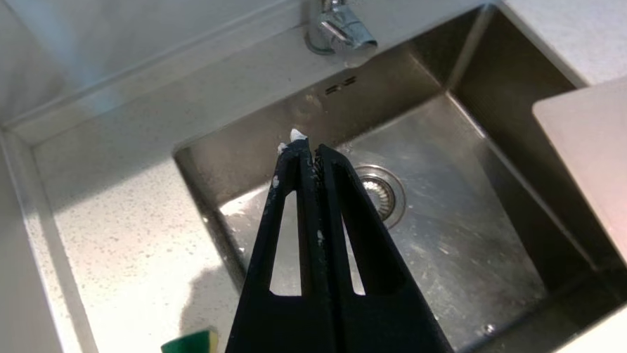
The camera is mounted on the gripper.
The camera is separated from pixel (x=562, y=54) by 65.3 cm.
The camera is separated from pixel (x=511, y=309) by 72.9 cm.
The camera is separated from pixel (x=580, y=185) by 56.6 cm.
